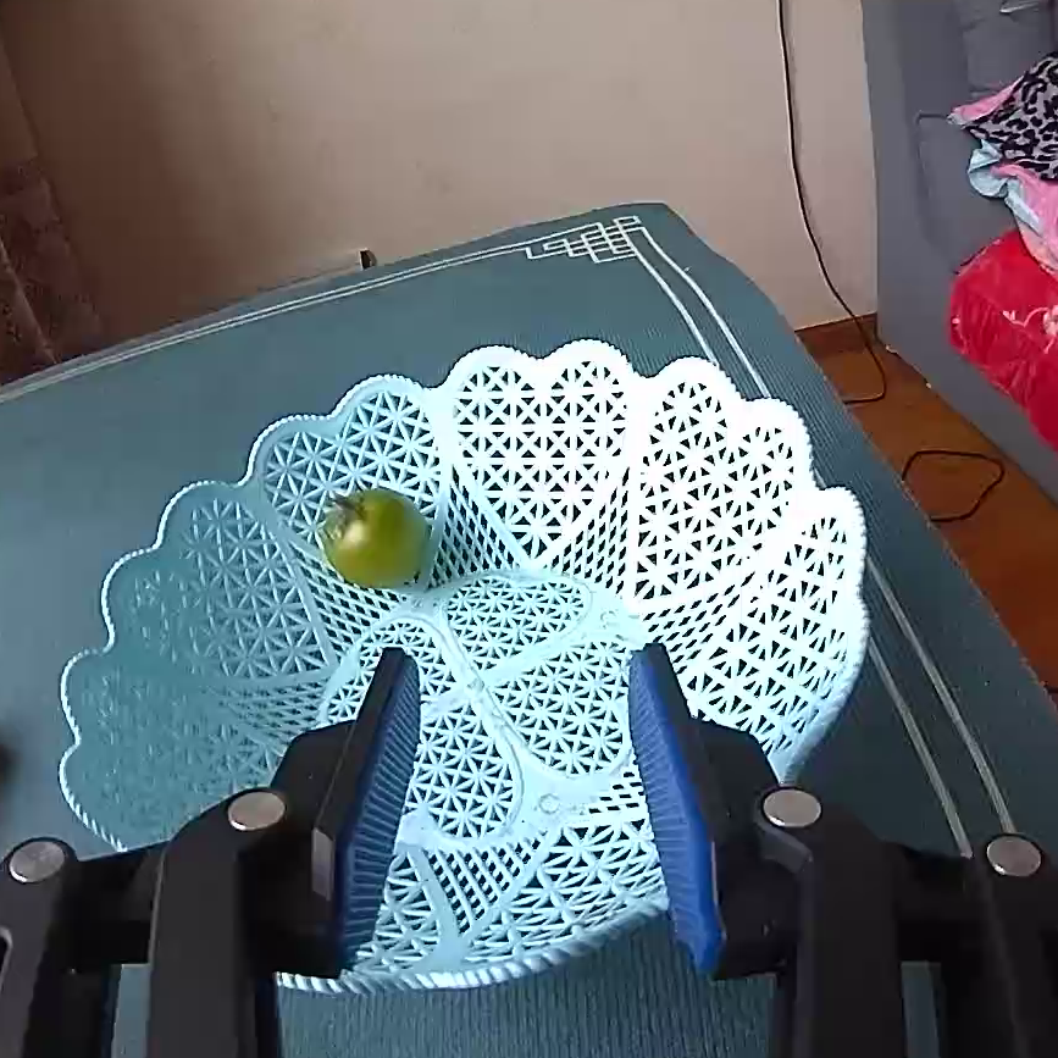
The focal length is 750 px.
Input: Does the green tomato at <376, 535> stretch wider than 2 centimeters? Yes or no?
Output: Yes
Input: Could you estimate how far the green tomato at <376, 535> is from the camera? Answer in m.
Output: Estimated at 0.242 meters.
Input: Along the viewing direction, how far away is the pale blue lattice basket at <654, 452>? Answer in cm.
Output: I'd estimate 23.8 centimeters.
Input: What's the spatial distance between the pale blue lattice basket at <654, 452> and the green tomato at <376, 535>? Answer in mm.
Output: Close to 94 millimeters.
